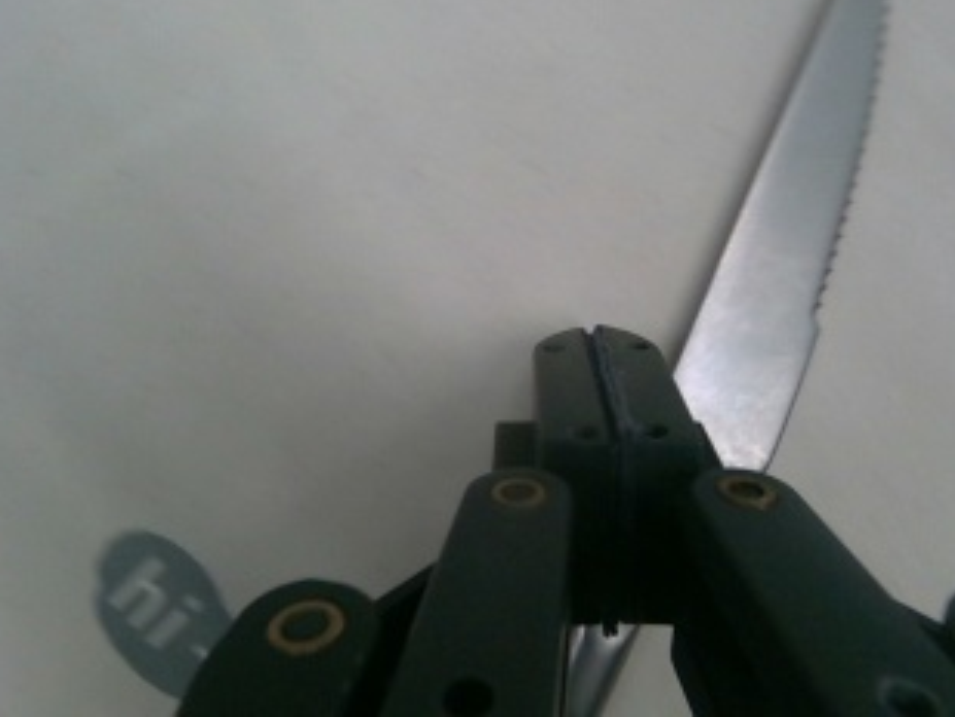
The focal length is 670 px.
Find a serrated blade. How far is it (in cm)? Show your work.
Pixel: (749, 347)
Edge pixels: (746, 198), (835, 232)
Apparent size = √((835 - 746)² + (232 - 198)²) = 95 px
Actual size ≈ 1.7 cm
Depth = focal length × actual size / apparent size = 670 × 1.7 / 95 = 12.0 cm
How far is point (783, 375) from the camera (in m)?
0.114
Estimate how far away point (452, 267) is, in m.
0.112
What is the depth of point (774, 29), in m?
0.116
